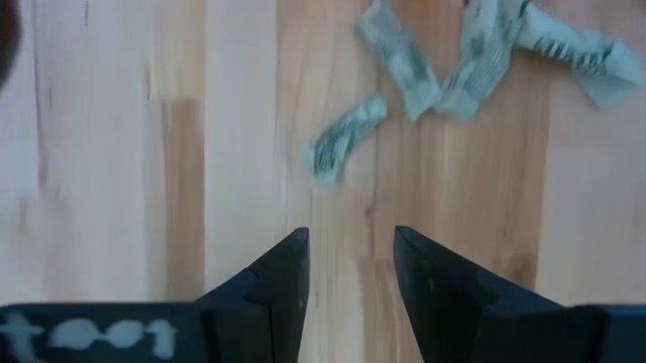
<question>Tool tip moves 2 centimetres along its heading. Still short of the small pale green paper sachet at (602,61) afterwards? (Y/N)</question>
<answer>Y</answer>
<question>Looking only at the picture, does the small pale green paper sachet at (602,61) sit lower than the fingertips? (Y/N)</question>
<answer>N</answer>
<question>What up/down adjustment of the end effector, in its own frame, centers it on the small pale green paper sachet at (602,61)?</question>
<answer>Up by 5.8 centimetres</answer>
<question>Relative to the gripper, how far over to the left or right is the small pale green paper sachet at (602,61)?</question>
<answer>Right by 10.0 centimetres</answer>
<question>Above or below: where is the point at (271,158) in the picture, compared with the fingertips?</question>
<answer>Above</answer>
